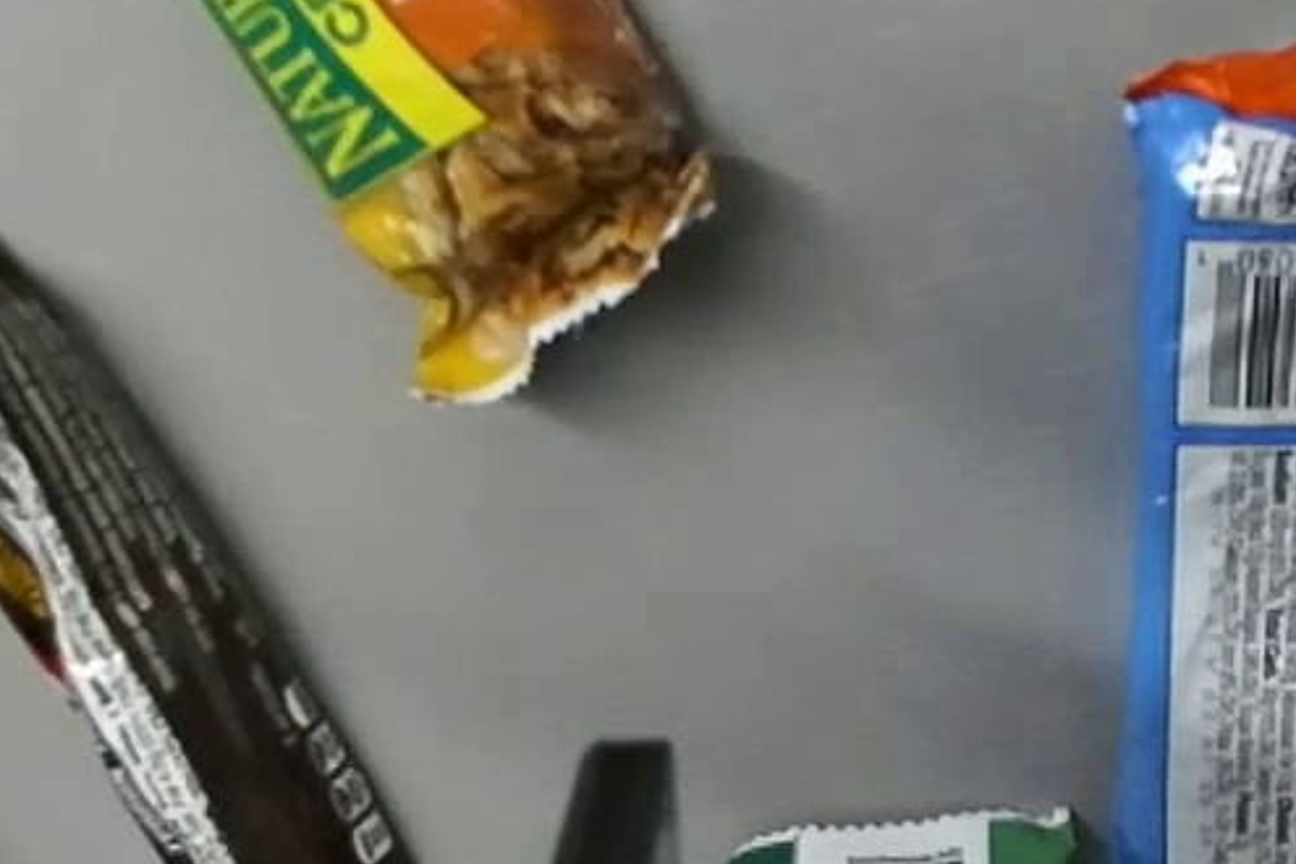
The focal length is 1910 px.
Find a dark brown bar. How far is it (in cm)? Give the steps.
Position in the image: (121, 613)
Edges: (42, 663), (232, 542)
Apparent size = sqrt((232 - 42)**2 + (663 - 542)**2) = 225 px
Actual size ~ 3.2 cm
Depth = focal length * actual size / apparent size = 1910 * 3.2 / 225 = 27.2 cm
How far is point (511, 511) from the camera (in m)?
0.282
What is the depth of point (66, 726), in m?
0.314
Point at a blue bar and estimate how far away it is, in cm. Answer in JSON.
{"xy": [1273, 561], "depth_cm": 24.7}
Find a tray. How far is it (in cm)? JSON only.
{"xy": [920, 456], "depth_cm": 26.7}
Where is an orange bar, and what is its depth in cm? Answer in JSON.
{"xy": [409, 1], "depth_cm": 22.3}
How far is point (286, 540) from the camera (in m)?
0.291
